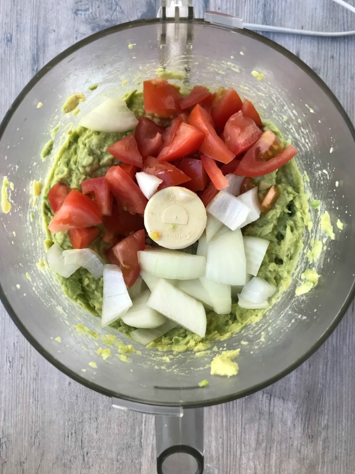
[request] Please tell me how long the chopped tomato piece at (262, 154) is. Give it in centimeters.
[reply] Approx. 4.1 cm
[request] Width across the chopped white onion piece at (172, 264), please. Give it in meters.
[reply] Approx. 0.018 m
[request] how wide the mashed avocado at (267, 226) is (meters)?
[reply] Approx. 0.172 m
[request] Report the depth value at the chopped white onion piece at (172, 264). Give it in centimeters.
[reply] Approx. 40.9 cm
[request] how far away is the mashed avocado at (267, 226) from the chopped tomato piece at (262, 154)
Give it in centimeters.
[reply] Approx. 4.6 cm
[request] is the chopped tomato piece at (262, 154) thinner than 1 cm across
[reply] No
